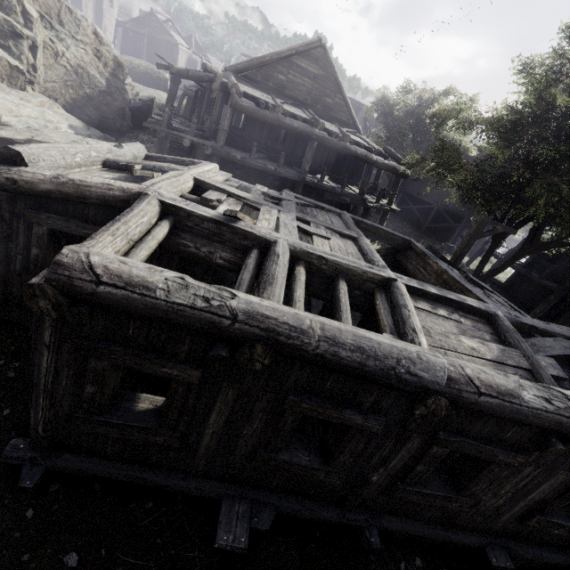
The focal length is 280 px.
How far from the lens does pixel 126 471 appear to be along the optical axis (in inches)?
155

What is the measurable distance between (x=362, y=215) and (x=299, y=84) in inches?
370

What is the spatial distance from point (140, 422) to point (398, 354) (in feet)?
10.9

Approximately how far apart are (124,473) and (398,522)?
4258mm

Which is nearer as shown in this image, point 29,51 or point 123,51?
point 29,51

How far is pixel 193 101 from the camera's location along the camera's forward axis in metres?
25.6

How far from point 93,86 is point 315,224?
16945mm

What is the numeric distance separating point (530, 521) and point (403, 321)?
3.75 metres

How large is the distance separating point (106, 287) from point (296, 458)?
329 cm

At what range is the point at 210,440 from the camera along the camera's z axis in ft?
12.6

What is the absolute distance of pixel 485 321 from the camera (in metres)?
5.44

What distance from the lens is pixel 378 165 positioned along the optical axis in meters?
16.8

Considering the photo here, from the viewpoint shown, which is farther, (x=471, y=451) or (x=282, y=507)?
(x=282, y=507)

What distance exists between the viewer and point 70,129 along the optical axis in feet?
37.3

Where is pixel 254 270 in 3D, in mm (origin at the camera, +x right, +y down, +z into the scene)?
(-470, -225, 4355)

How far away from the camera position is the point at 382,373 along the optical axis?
10.8ft

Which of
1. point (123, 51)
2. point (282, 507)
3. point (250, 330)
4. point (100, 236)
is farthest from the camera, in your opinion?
point (123, 51)

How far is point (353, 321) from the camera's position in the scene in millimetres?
9906

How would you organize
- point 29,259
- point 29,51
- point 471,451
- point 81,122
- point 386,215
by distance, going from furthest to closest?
point 386,215 > point 81,122 > point 29,51 > point 29,259 > point 471,451

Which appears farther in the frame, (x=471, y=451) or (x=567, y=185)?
(x=567, y=185)

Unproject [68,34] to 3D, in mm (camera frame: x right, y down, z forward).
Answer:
(-10837, -12529, 14242)

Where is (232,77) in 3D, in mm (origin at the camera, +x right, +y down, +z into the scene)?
(-2406, -9400, 12938)

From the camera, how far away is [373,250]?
248 inches
